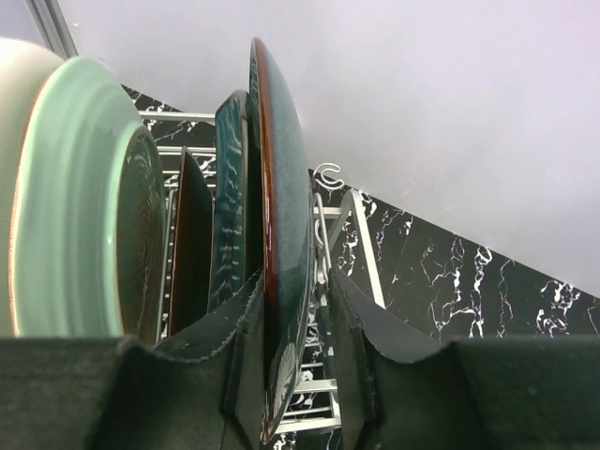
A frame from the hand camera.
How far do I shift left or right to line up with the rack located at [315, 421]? 13 mm to the right
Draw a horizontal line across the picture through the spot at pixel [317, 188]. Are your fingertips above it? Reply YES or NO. NO
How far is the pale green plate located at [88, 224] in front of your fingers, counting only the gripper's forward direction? 12 mm
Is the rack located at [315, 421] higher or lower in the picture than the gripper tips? lower
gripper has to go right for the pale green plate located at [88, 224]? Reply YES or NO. NO
